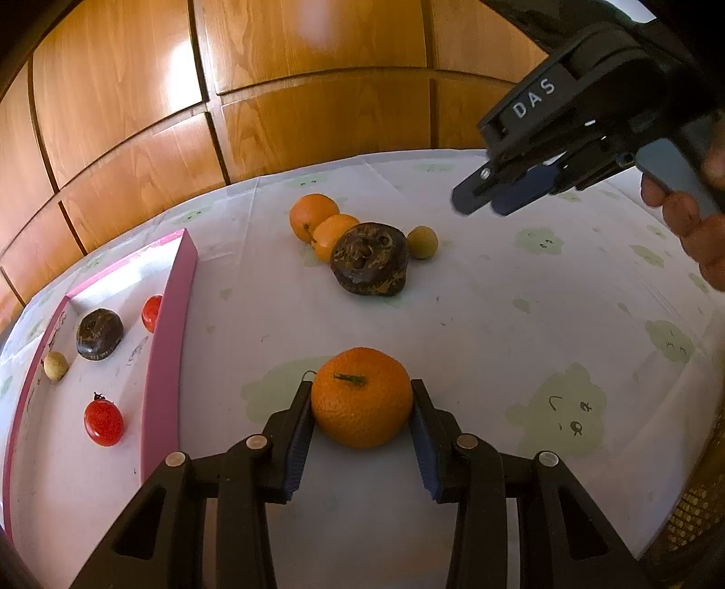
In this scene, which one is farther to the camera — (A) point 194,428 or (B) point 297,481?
(A) point 194,428

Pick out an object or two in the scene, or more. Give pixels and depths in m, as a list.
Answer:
- pink tray [166, 363]: 0.122 m
- dark wrinkled fruit [369, 261]: 0.163 m
- small yellow fruit [422, 243]: 0.192 m

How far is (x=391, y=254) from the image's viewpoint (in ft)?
0.53

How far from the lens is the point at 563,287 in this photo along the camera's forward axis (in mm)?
170

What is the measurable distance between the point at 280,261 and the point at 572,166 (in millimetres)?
222

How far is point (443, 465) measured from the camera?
6.8 centimetres

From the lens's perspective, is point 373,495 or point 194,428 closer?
point 373,495

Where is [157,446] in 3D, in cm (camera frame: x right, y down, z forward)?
(-8.7, 5.6, 8.5)

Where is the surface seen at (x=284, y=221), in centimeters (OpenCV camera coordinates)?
(-7.8, -9.6, 26.7)

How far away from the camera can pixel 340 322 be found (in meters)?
0.16

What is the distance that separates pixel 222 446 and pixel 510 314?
177mm

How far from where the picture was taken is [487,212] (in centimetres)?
25.6

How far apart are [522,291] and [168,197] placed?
1.795ft

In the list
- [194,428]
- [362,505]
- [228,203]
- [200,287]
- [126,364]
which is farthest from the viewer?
[228,203]

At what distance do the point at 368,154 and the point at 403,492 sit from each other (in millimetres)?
478

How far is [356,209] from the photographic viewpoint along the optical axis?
27.2cm

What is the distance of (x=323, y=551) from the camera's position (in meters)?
0.08

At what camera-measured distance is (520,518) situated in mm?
55
